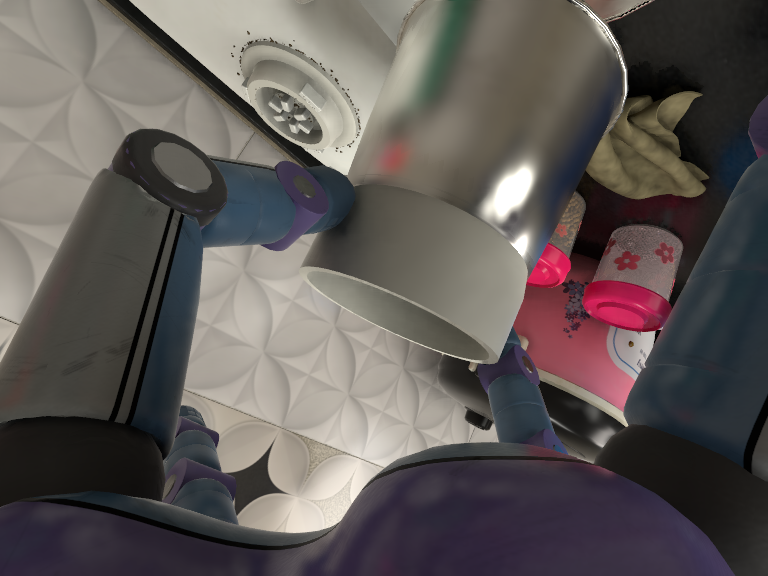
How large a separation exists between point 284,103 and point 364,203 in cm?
19.4

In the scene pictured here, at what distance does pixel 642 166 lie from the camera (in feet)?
1.251

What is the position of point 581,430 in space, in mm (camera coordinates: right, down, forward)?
(225, 162, 480)

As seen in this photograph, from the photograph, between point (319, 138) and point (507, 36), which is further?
point (319, 138)

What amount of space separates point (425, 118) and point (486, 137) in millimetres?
22

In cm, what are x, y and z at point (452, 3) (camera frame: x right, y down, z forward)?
(2.6, -10.8, 16.0)

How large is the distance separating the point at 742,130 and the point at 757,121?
0.348m

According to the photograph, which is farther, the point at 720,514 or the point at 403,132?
the point at 403,132

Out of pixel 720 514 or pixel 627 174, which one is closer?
pixel 720 514

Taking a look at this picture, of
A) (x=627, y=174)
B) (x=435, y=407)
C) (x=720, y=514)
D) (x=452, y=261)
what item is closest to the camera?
(x=720, y=514)

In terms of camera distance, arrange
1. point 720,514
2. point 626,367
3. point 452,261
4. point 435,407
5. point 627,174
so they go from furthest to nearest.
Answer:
point 435,407
point 626,367
point 627,174
point 452,261
point 720,514

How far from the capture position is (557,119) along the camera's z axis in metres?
0.148

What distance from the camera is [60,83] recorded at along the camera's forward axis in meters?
0.394

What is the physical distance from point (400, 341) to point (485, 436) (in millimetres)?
301

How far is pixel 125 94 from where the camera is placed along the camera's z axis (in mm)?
425

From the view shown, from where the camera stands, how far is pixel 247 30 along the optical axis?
0.276 m

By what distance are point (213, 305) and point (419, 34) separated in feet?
1.335

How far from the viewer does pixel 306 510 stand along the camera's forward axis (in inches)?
23.09

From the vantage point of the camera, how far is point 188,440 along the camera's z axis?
0.179 metres

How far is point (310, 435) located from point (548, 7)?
21.72 inches

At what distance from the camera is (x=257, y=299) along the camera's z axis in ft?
1.714

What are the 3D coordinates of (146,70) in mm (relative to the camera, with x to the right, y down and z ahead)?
(-245, -224, 434)

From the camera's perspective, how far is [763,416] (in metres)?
0.046
